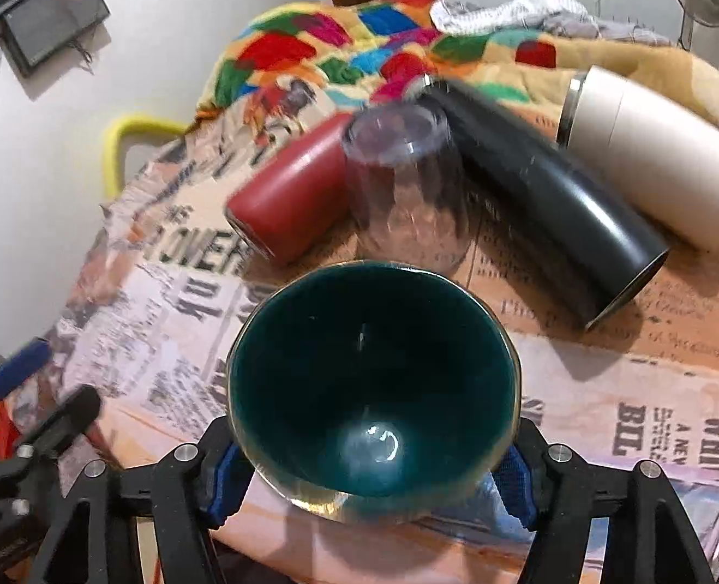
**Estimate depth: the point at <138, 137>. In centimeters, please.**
Looks like 104.8 cm.

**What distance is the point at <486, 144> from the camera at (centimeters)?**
Roughly 16.5 cm from the viewpoint.

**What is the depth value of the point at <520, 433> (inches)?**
It's roughly 3.2 in from the lens.

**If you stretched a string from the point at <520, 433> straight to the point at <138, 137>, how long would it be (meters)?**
About 1.509 m, straight-line.

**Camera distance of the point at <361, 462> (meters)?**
Looks like 0.122 m.

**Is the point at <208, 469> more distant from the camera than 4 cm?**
yes

